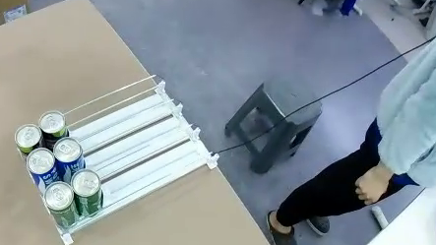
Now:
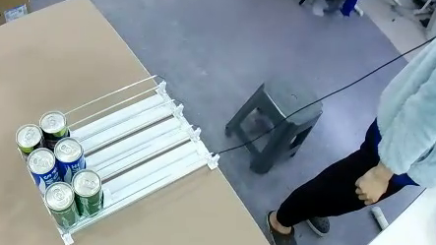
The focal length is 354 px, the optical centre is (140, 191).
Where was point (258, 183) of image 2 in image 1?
[257, 183]
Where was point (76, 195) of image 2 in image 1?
[75, 195]
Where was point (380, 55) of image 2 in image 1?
[379, 55]
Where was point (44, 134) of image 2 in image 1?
[44, 134]
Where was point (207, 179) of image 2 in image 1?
[206, 179]
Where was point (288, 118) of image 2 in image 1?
[288, 118]
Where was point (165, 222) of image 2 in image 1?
[165, 222]
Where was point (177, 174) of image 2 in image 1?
[176, 174]
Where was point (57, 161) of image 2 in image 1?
[56, 161]
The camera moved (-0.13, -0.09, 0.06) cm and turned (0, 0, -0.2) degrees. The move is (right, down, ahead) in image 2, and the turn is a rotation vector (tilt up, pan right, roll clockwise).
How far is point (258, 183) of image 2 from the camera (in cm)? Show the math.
Same point in image 1: (257, 183)
Lens distortion: too large to triangulate
Estimated depth ≈ 181.1 cm
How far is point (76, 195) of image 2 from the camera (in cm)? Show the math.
Same point in image 1: (75, 195)
Lens distortion: small
Corrected for the turn = (75, 195) rotated by (0, 0, 0.2) degrees = (75, 195)
Parallax in x = 75 - 76 = -1 px, too small to triangulate
Estimated depth ≈ 61.0 cm
